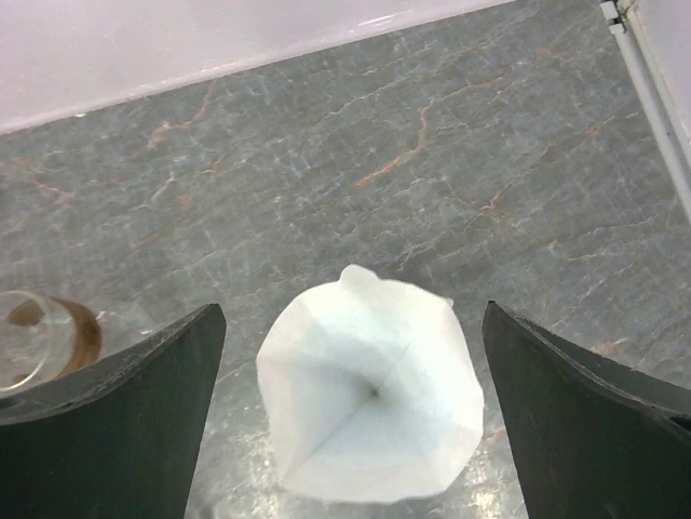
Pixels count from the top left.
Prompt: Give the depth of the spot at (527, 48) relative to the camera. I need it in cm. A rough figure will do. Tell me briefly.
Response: Looking through the camera, the spot at (527, 48) is about 48 centimeters away.

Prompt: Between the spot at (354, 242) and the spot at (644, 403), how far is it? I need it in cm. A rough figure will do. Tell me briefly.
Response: The spot at (644, 403) and the spot at (354, 242) sit about 39 centimeters from each other.

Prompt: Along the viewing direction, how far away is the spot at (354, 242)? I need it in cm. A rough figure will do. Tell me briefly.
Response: The camera is separated from the spot at (354, 242) by 46 centimeters.

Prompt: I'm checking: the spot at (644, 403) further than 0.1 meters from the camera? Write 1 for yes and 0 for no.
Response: 0

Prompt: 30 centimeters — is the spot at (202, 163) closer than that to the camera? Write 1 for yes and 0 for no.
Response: 0

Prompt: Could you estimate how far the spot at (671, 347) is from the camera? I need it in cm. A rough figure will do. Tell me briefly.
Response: Measured from the camera, the spot at (671, 347) is 39 centimeters away.

